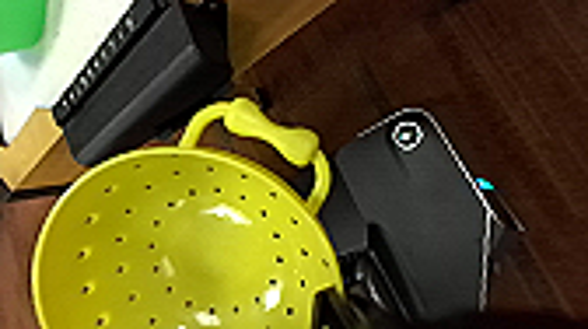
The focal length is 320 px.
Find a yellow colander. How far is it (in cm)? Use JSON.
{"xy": [176, 250], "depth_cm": 18.5}
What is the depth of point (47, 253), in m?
0.166
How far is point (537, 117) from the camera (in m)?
0.742
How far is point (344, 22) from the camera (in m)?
0.962
